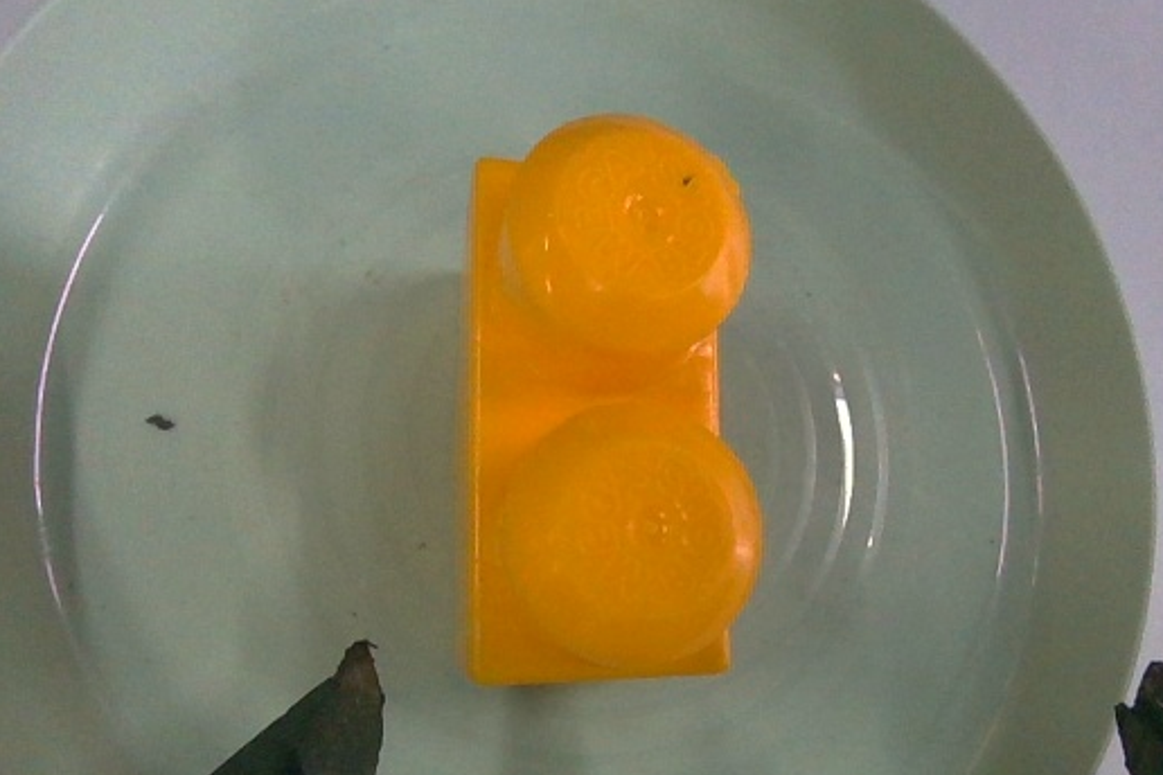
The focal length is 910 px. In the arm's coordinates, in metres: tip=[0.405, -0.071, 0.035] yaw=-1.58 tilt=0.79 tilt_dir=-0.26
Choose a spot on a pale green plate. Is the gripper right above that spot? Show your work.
Pale green plate: pixel (1008, 397)
Going straight down, the gripper lands at: (659, 714)
Gap right in the image ≈ 0.064 m
Gap up in the image ≈ 0.054 m
Image right, in the arm's axes = (cos(yaw), sin(yaw)) = (cos(-1.58), sin(-1.58)) = (-0.009, -1.000)
Image up, in the arm's axes = (-sin(yaw), cos(yaw)) = (1.000, -0.009)
Move = gap right × image right + gap up × image up = 0.064 × (-0.009, -1.000) + 0.054 × (1.000, -0.009) = (0.053, -0.064) m
Goal = tip + move = (0.405, -0.071) + (0.053, -0.064) = (0.458, -0.135) m
Length of the move = √(0.053² + (-0.064)²) = 0.083 m
Lined up (within 0.02 m)? 0.083 ≥ 0.02, so no
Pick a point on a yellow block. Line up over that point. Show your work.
Yellow block: pixel (605, 420)
Going straight down, the gripper lands at: (659, 714)
Gap right in the image ≈ -0.017 m
Gap up in the image ≈ 0.029 m
Image right, in the arm's axes = (cos(yaw), sin(yaw)) = (cos(-1.58), sin(-1.58)) = (-0.009, -1.000)
Image up, in the arm's axes = (-sin(yaw), cos(yaw)) = (1.000, -0.009)
Move = gap right × image right + gap up × image up = -0.017 × (-0.009, -1.000) + 0.029 × (1.000, -0.009) = (0.029, 0.017) m
Goal = tip + move = (0.405, -0.071) + (0.029, 0.017) = (0.434, -0.054) m
Length of the move = √(0.029² + 0.017²) = 0.034 m
Already lined up (within 0.02 m)? 0.034 ≥ 0.02, so no
